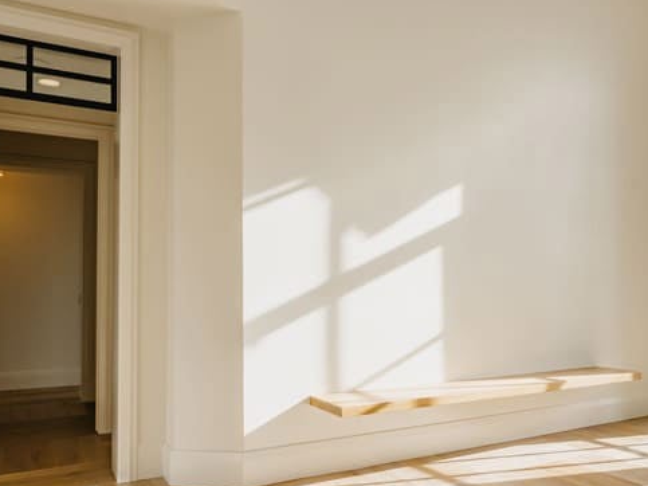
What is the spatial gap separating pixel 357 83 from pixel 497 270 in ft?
5.10

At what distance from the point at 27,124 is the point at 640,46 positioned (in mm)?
4598

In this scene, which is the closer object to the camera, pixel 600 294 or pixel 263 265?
pixel 263 265

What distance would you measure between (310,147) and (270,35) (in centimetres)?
64

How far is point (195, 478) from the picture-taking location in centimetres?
358

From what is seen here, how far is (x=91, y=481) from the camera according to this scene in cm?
379

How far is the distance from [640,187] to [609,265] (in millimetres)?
769

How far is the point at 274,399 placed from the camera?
3614mm

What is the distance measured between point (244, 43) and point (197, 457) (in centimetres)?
226

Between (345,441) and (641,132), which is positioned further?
(641,132)

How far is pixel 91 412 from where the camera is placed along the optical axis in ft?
19.0

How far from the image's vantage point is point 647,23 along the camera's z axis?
16.7ft

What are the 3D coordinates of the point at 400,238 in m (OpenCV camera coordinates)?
(0.50, -0.03, 4.00)

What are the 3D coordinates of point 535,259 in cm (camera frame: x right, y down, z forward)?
(155, 12, 444)

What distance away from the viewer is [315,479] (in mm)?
3599

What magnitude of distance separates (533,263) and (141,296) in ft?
8.47

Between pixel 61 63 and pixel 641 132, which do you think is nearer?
pixel 61 63

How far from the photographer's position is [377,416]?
12.6 ft

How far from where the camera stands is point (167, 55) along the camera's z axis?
3911 millimetres

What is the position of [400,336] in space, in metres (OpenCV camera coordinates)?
(0.49, 0.58, 3.95)

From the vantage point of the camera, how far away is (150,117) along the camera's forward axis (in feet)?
12.7
